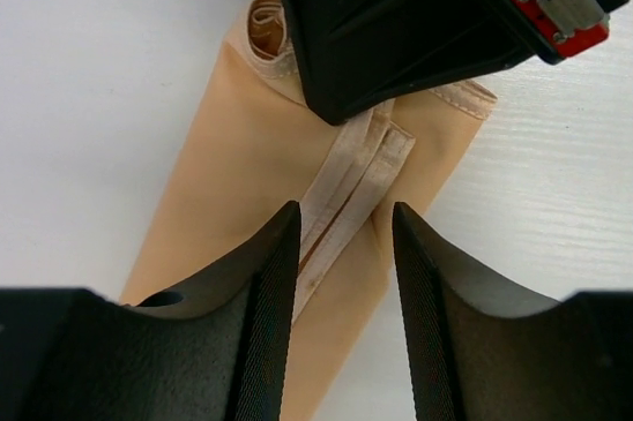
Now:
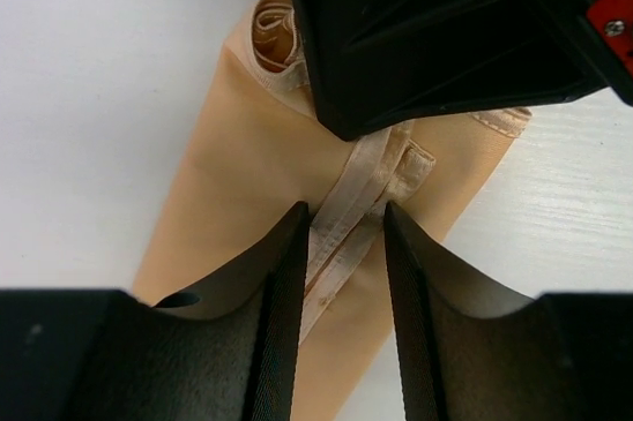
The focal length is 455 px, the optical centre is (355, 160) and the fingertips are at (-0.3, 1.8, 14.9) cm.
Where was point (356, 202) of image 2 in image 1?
[340, 185]
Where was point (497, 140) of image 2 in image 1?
[467, 121]
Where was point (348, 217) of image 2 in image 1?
[333, 201]
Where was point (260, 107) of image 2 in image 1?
[255, 96]
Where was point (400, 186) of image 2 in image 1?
[382, 166]
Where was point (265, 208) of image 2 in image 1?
[259, 193]
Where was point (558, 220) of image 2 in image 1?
[532, 201]
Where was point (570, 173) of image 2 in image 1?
[541, 156]
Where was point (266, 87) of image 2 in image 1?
[260, 74]
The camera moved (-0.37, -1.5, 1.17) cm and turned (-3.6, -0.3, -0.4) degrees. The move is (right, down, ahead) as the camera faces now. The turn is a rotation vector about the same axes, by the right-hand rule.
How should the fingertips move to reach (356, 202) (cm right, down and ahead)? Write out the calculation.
Same point in image 1: (340, 185)
Lens distortion: small
Corrected for the turn = (340, 185) rotated by (3.6, 0.3, 0.4) degrees = (342, 156)
Shift in y = 156 − 202 = -46 px
Pixels from centre = 156 − 160 = -4 px
Depth = (focal length × move down − pixels from centre × move ahead) / shift = (455 × (-1.5) − (-4) × 1.17) / (-46) = (-682.5 − (-4.68)) / (-46) = -677.82 / (-46) = 14.7 cm
Right of the camera = (x − centre x) × depth / focal length = (356 − 355) × 14.7 / 455 = 0.0 cm
Down from the camera = (y − centre y) × depth / focal length = (202 − 160) × 14.7 / 455 = 1.4 cm
From the fingertips = (right, down, depth) − fingertips = (0.0, 1.4, 14.7) − (-0.3, 1.8, 14.9) = (0.3, -0.4, -0.2) cm
Between the fingers? yes
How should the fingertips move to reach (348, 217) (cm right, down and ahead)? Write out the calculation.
Same point in image 1: (333, 201)
Lens distortion: small
Corrected for the turn = (333, 201) rotated by (3.6, 0.3, 0.4) degrees = (335, 172)
Shift in y = 172 − 217 = -45 px
Pixels from centre = 172 − 160 = 12 px
Depth = (focal length × move down − pixels from centre × move ahead) / shift = (455 × (-1.5) − 12 × 1.17) / (-45) = (-682.5 − 14.04) / (-45) = -696.54 / (-45) = 15.5 cm
Right of the camera = (x − centre x) × depth / focal length = (348 − 355) × 15.5 / 455 = -0.2 cm
Down from the camera = (y − centre y) × depth / focal length = (217 − 160) × 15.5 / 455 = 1.9 cm
From the fingertips = (right, down, depth) − fingertips = (-0.2, 1.9, 15.5) − (-0.3, 1.8, 14.9) = (0.1, 0.1, 0.6) cm
Between the fingers? yes
